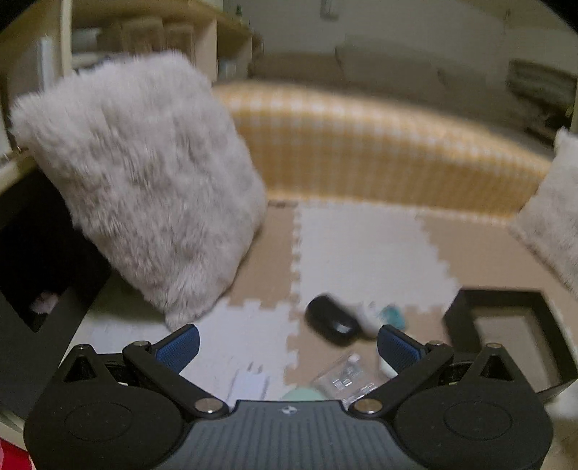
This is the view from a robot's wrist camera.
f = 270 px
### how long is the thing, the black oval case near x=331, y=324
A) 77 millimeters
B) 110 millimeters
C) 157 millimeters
A) 77 millimeters

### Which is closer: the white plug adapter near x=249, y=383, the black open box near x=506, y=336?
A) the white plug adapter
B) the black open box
A) the white plug adapter

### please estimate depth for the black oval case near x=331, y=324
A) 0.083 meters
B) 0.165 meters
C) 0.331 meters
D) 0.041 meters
C) 0.331 meters

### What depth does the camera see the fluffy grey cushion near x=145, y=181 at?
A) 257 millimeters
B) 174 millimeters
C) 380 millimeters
A) 257 millimeters

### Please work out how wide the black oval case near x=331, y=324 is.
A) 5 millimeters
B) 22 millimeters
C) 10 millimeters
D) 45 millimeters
D) 45 millimeters

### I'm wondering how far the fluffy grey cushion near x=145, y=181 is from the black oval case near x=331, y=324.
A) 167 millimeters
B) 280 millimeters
B) 280 millimeters

